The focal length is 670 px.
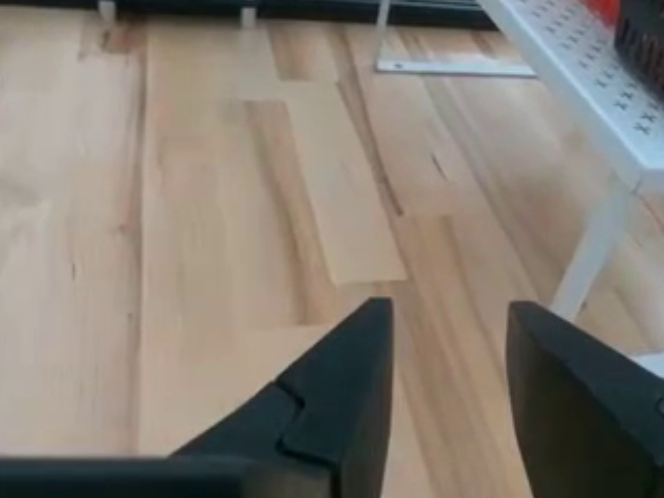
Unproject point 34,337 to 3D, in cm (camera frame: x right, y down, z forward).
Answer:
(-12.8, 3.8, 30.8)

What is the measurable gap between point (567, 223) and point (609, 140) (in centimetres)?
18.3

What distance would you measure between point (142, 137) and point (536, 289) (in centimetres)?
25.3

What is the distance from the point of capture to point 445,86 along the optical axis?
1.707 ft

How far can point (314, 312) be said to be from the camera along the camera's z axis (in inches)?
13.24

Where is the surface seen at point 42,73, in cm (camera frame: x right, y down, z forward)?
(-19.1, -11.7, 46.1)

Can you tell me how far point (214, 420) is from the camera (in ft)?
0.947

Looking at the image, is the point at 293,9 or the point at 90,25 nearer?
the point at 90,25

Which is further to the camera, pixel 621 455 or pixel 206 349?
pixel 206 349

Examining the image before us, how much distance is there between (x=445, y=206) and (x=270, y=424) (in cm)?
35.4

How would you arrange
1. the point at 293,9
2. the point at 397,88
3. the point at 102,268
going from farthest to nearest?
the point at 293,9, the point at 397,88, the point at 102,268

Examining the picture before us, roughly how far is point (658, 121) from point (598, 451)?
0.208 m

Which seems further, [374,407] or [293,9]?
[293,9]

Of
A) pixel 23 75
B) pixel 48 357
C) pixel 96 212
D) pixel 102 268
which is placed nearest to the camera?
pixel 48 357

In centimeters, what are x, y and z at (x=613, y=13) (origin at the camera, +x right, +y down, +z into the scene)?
(13.1, -11.0, 29.7)

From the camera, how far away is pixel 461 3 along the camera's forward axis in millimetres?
602

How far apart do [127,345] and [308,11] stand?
363 millimetres

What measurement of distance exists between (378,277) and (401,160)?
0.110m

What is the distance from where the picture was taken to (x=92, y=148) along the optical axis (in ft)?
1.346

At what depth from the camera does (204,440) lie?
6.5 cm

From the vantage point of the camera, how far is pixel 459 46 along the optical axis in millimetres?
575

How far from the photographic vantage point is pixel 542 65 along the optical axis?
277mm

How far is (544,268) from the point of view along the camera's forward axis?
1.243 ft
